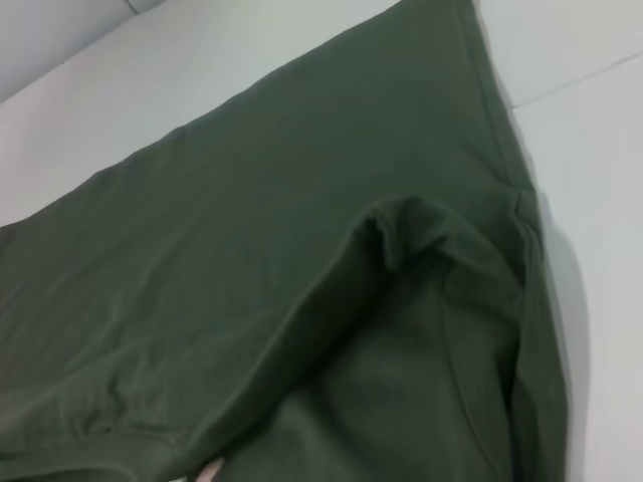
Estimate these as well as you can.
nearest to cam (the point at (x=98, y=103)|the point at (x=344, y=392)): the point at (x=344, y=392)
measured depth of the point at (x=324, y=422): 10.4 inches
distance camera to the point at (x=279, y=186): 16.5 inches
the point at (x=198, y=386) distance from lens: 12.9 inches
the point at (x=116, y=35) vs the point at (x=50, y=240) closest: the point at (x=50, y=240)
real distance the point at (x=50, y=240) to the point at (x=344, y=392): 16.1 inches
